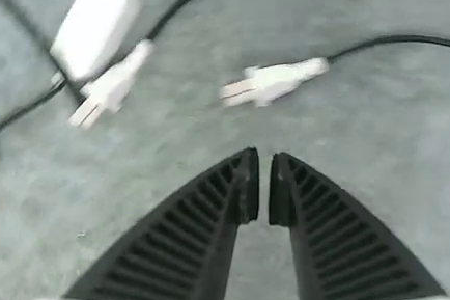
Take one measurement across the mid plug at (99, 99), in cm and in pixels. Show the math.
Physical size ~ 5.0 cm
Endpoints: (70, 123), (141, 66)
Size in the image = sqrt((141 - 70)**2 + (123 - 66)**2) = 91 px
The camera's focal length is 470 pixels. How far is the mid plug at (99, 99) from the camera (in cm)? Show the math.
Depth = focal length * physical size / size in the image = 470 * 5.0 / 91 = 25.8 cm
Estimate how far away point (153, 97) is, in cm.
25.3
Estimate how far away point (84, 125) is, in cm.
25.3
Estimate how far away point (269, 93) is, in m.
0.25
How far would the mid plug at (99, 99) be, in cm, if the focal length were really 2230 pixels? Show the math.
Depth = focal length * physical size / size in the image = 2230 * 5.0 / 91 = 122.5 cm
